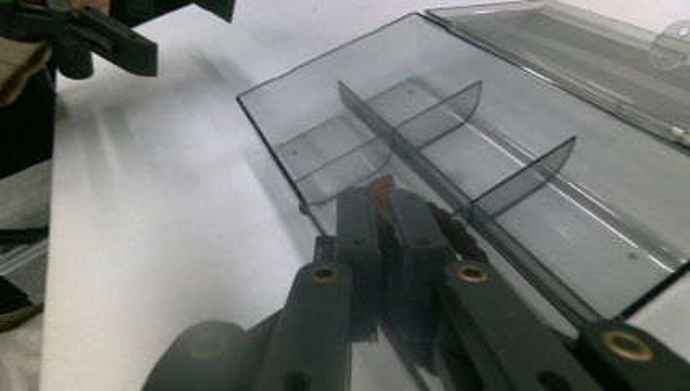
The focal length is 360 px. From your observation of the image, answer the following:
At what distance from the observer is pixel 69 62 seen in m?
0.269

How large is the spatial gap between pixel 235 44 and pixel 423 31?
0.639 feet

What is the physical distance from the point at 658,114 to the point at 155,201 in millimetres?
292

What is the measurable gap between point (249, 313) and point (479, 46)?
0.176 meters

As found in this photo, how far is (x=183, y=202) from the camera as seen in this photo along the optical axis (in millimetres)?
216

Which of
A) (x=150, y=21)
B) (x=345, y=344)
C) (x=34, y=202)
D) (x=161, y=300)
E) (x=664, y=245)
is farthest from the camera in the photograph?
(x=34, y=202)

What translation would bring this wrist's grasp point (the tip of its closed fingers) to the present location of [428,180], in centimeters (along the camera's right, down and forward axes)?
(3.2, -1.4, 6.0)

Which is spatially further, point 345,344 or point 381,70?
point 381,70

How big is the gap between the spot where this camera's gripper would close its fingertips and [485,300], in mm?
56

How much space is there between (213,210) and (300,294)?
159 mm

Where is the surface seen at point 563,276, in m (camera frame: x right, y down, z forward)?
(0.091, 0.034, 0.146)

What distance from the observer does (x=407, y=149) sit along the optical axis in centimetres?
18.0

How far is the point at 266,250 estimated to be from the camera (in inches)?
7.16

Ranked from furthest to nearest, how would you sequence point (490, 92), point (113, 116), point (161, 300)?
point (113, 116)
point (490, 92)
point (161, 300)

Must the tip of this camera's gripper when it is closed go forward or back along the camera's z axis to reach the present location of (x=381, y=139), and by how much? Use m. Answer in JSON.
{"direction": "forward", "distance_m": 0.070}

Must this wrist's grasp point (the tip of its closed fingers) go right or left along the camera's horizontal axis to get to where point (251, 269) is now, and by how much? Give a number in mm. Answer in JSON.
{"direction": "left", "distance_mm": 55}

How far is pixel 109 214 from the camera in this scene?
0.734ft

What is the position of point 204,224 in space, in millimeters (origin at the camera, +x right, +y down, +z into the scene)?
(-80, 17, 202)

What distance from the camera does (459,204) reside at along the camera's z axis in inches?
6.18

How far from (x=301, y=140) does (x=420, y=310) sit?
0.171 metres

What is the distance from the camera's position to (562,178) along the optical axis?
0.569 ft

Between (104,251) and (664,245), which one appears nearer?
(664,245)

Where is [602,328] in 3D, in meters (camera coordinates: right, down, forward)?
(0.040, 0.021, 0.055)

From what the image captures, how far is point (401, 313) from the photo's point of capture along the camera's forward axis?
0.248ft

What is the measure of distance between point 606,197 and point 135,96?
1.150ft

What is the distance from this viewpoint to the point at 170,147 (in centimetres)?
25.4

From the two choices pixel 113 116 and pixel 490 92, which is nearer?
pixel 490 92
